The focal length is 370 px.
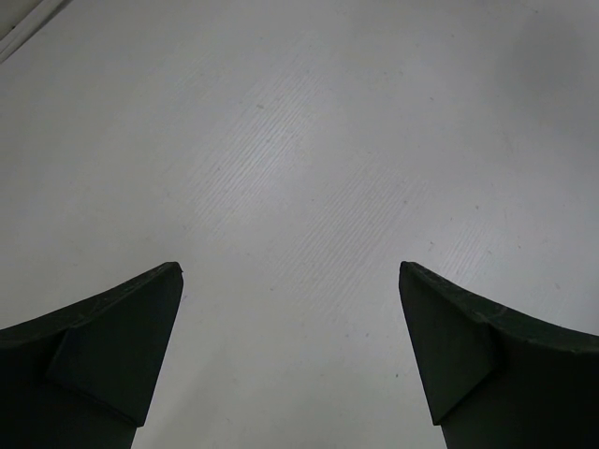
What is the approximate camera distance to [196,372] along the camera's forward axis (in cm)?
33.0

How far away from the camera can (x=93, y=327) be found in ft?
0.292

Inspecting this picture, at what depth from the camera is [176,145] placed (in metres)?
0.357

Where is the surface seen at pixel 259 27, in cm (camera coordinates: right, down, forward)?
(-4.5, -21.7, 38.9)

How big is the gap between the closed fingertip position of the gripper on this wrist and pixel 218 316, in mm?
214

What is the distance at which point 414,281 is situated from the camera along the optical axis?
13.1 cm

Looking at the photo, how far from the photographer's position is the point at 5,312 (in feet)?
1.026

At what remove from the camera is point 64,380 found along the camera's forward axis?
0.078 metres

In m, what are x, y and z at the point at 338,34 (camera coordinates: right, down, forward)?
(0.040, -0.217, 0.403)

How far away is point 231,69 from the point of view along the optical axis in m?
0.377

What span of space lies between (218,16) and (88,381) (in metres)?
0.398

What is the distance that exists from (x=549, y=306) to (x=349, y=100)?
1.022 feet

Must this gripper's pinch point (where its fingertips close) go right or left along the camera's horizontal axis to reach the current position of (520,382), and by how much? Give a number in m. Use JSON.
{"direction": "right", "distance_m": 0.047}

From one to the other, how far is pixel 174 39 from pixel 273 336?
1.033 feet

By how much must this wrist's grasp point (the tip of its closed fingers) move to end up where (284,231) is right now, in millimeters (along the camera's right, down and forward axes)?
(-12, -14, 211)

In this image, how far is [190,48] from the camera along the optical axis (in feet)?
1.228

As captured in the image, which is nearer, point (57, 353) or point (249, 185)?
point (57, 353)

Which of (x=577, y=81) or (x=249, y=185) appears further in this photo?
(x=577, y=81)

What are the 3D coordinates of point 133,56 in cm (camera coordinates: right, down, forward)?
(-16.9, -17.4, 36.4)

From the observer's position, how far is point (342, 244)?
1.207 ft

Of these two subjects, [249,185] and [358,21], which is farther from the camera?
[358,21]

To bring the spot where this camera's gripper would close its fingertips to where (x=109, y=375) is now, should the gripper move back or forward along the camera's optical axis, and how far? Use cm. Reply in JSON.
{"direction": "back", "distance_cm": 5.4}

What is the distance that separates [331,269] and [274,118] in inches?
6.50

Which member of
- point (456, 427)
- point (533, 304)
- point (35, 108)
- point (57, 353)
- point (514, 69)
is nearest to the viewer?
point (57, 353)

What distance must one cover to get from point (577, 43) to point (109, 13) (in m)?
0.547

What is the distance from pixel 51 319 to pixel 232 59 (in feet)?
1.157

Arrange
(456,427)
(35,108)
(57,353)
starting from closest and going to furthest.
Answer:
(57,353), (456,427), (35,108)
